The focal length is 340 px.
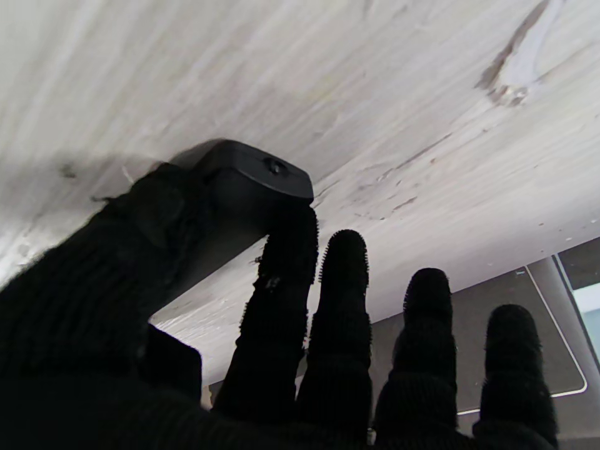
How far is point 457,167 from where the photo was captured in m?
0.145

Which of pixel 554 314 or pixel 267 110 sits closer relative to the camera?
pixel 267 110

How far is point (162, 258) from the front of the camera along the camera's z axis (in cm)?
7.3

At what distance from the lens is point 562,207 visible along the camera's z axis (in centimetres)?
23.1

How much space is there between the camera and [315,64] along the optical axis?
0.083 meters

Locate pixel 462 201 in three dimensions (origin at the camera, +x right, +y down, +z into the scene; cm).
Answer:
(8.7, -1.3, 18.0)

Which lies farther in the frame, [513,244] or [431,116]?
[513,244]

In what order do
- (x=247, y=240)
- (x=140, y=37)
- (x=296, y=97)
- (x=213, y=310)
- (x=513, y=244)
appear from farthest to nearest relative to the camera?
1. (x=513, y=244)
2. (x=213, y=310)
3. (x=247, y=240)
4. (x=296, y=97)
5. (x=140, y=37)

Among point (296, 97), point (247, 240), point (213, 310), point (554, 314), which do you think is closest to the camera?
point (296, 97)

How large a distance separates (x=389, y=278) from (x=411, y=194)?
0.146 m

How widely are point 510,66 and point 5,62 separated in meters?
0.123

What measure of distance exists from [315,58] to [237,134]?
3.0cm

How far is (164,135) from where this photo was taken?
3.62 inches

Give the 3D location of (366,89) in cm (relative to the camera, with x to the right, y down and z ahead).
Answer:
(1.9, -3.7, 9.4)

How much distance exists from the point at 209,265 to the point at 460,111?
0.354ft

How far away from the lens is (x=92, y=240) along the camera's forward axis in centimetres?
6.5

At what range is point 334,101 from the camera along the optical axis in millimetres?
95

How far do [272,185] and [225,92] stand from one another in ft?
0.096

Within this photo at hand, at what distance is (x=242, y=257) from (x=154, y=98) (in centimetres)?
10.2

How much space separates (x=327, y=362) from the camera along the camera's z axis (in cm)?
10.6

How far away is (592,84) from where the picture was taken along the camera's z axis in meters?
0.115

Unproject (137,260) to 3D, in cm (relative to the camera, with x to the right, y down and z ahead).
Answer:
(-3.1, 0.7, 6.7)
